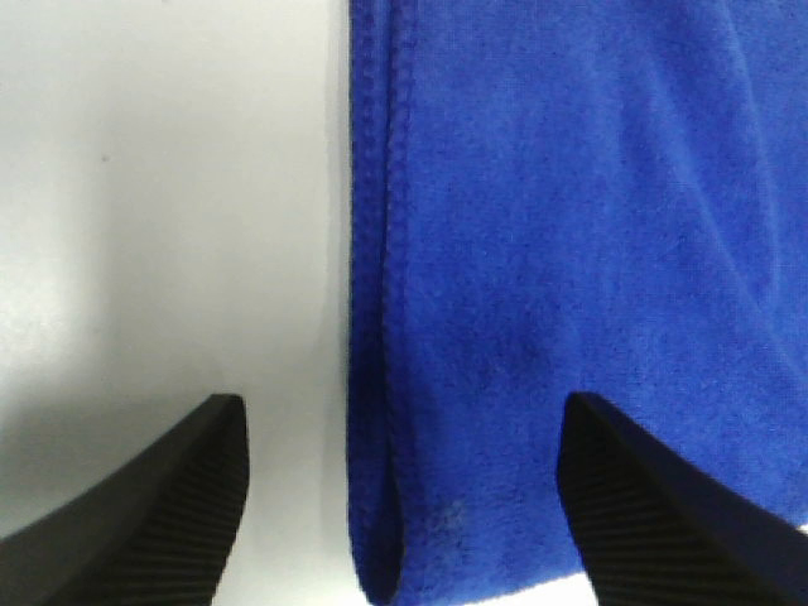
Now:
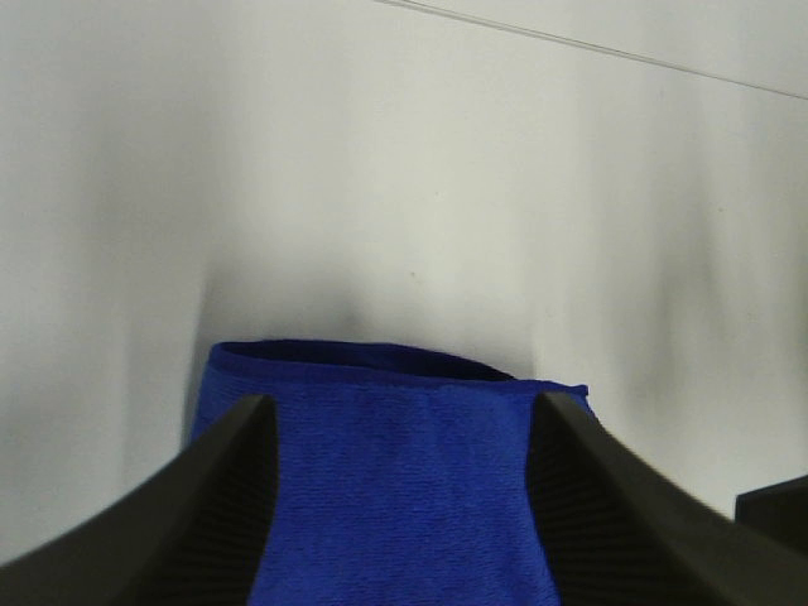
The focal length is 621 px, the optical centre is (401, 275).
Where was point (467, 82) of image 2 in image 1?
out of view
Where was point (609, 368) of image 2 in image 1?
out of view
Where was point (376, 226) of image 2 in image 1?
out of view
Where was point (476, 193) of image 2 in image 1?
out of view
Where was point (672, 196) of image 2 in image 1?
out of view
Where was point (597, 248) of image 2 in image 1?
out of view
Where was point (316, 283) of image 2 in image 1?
out of view
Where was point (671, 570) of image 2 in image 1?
on the gripper
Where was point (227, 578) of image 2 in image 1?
on the gripper
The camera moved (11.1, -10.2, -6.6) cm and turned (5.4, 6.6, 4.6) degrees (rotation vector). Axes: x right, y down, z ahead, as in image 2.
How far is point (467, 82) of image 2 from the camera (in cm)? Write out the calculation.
In image 1: out of view, so can't triangulate
Depth ≈ 30.3 cm
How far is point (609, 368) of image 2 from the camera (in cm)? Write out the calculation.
In image 1: out of view, so can't triangulate
Depth ≈ 33.6 cm
